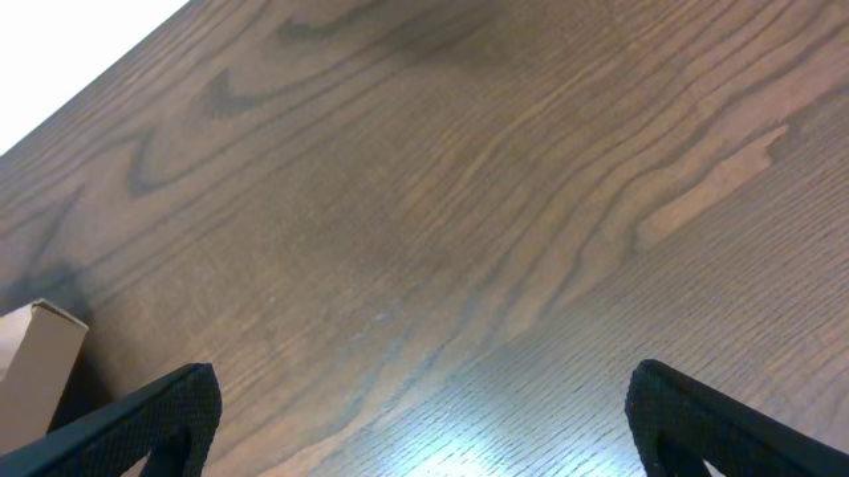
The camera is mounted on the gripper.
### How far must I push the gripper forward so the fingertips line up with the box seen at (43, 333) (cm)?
17.4 cm.

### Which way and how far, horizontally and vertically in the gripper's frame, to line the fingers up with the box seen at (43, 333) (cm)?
Left by 27.0 cm / down by 11.8 cm.

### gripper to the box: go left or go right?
Left.

